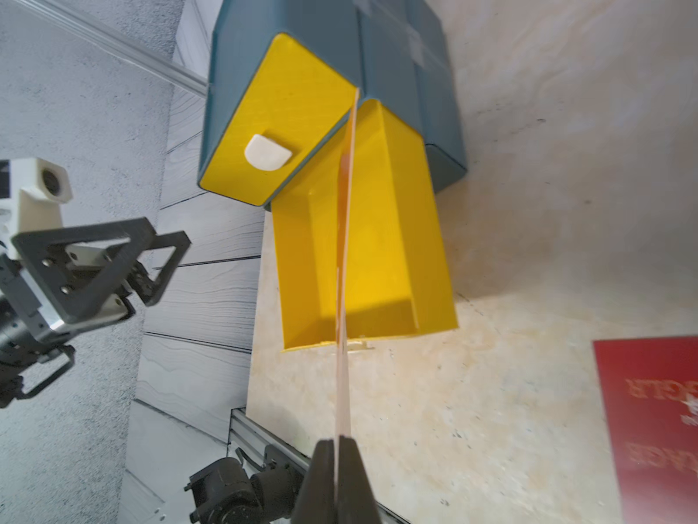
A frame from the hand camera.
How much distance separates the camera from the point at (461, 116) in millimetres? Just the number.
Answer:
335
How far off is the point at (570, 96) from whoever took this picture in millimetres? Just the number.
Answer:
257
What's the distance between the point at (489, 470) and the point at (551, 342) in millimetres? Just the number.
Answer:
116
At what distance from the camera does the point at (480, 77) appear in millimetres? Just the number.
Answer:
326
